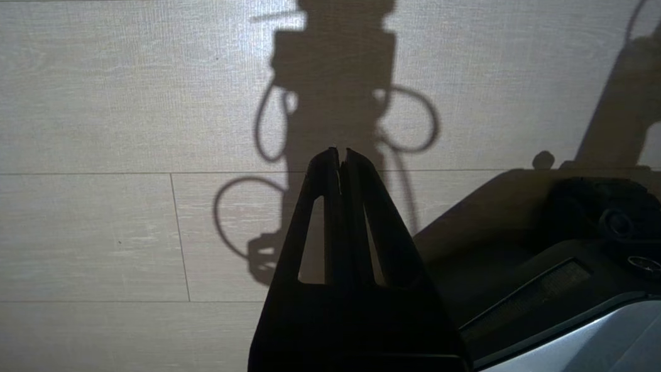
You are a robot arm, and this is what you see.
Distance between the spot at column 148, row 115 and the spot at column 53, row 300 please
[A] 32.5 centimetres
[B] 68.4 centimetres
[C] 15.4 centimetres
[A]
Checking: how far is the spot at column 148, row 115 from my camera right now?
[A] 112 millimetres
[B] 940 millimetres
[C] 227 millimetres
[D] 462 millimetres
[D]
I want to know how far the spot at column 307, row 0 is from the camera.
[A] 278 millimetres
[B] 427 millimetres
[B]
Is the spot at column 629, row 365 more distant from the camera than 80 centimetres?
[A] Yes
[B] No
[B]
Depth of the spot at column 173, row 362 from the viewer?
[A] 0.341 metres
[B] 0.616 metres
[B]
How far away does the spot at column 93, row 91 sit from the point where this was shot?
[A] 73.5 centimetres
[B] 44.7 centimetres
[B]
